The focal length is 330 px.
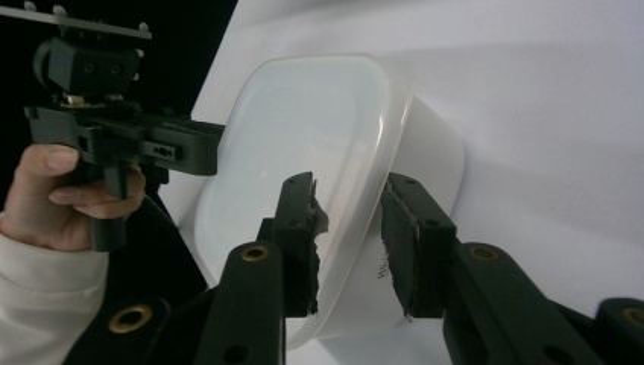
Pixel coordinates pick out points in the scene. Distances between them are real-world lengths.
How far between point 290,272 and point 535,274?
0.10 m

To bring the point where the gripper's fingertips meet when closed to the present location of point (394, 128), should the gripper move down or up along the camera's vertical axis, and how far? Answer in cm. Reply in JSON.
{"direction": "up", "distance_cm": 2.4}

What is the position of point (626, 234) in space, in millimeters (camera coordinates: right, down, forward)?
(97, 17, 104)

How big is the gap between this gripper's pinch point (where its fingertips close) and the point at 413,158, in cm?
3.2

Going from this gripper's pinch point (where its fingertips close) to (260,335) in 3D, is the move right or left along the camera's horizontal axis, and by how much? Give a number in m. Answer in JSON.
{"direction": "left", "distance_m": 0.018}

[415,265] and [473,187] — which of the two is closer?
[415,265]

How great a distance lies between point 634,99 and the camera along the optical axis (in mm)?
112

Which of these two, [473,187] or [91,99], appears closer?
[473,187]

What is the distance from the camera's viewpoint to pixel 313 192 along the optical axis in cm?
10.8

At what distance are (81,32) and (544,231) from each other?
0.943 ft

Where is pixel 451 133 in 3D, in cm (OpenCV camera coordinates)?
(5.9, -2.2, 14.8)

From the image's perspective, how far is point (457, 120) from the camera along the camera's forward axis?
16.0 centimetres

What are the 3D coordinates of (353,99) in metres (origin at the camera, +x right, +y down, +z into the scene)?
(0.011, -0.029, 0.117)

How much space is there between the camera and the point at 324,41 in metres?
0.27

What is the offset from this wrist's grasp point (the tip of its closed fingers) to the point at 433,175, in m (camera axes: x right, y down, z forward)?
(0.035, -0.009, 0.017)

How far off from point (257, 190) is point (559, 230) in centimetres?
12.0

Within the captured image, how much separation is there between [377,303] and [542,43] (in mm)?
129

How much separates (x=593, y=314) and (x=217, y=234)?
0.15 m

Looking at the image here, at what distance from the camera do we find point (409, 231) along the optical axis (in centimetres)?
7.6

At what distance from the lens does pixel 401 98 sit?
0.11 m

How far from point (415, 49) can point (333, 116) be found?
0.330 ft

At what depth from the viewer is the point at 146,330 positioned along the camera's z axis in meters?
0.05

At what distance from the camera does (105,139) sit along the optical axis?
0.18 m

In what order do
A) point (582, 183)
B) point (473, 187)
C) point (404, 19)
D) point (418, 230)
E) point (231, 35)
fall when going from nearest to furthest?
point (418, 230), point (582, 183), point (473, 187), point (404, 19), point (231, 35)

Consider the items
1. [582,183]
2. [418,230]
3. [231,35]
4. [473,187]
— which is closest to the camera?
[418,230]

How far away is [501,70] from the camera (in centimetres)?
14.9
